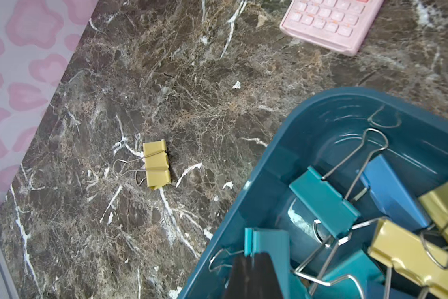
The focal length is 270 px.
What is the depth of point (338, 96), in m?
0.18
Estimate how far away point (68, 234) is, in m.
0.38
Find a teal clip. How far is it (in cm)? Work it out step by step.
Location: (315, 191)
Edge pixels: (313, 213), (336, 191)
Apparent size = sqrt((336 - 313)^2 + (213 - 191)^2) = 32 px
Actual size ≈ 2.5 cm
Distance from the camera = focal length * actual size / apparent size = 270 * 2.5 / 32 = 21.1 cm
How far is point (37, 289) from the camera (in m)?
0.39
